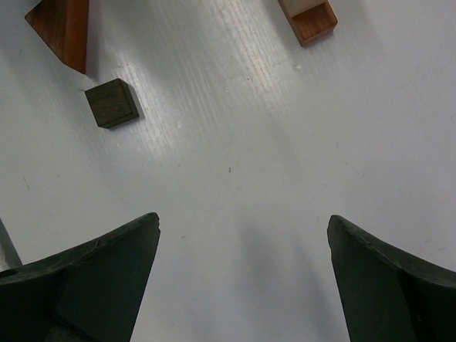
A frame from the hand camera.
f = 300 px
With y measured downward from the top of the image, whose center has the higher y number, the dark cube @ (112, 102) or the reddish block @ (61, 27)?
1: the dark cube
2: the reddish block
1
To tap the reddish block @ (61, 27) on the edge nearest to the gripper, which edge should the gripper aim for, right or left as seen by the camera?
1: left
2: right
2
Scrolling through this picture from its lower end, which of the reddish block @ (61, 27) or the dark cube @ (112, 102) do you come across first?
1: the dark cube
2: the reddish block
1
